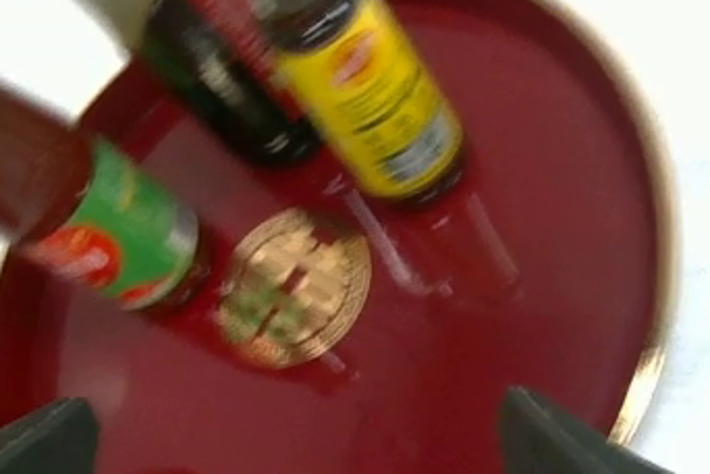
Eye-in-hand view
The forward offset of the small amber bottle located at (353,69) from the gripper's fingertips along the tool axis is 138 mm.
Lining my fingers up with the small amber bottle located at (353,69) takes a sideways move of 15 mm to the right.
